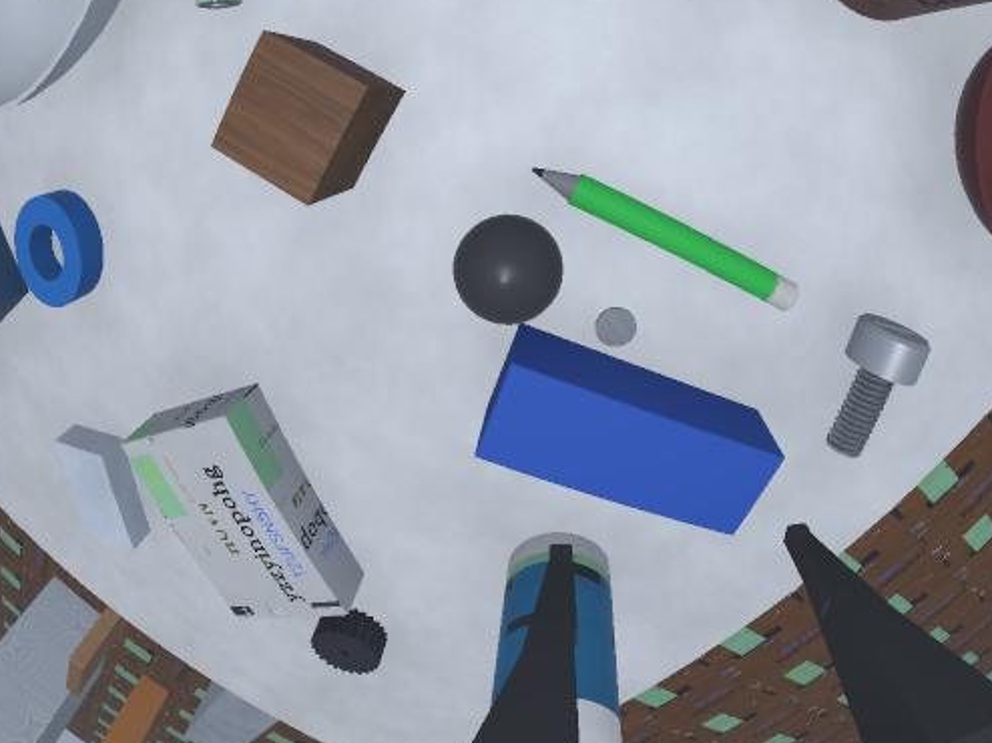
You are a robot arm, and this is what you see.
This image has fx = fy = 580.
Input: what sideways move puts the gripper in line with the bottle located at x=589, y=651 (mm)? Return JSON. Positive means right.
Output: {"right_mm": -20}
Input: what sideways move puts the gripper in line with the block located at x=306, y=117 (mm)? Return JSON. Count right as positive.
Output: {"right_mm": -121}
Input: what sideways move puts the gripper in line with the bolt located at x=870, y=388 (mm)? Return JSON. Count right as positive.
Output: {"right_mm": 108}
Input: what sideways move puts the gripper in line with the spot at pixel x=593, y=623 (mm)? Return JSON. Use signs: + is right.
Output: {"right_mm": -17}
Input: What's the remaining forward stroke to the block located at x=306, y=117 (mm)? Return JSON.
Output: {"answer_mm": 72}
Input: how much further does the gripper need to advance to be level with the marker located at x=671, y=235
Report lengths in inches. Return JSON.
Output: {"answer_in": 4.0}
